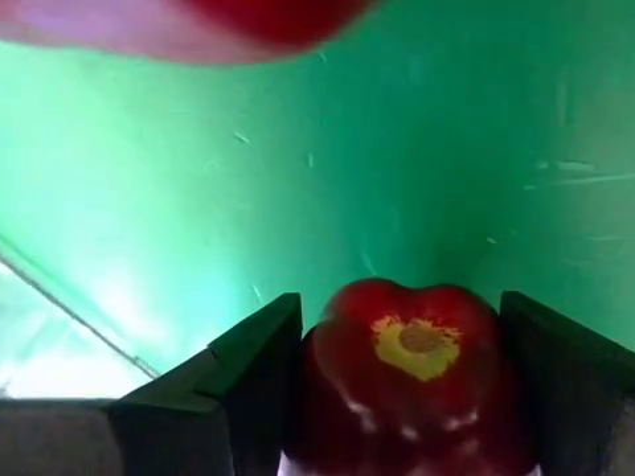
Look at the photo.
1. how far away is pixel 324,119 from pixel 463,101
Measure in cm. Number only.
3.1
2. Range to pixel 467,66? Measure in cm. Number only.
8.1
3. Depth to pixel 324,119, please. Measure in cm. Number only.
9.7
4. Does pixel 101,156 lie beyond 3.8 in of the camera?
yes
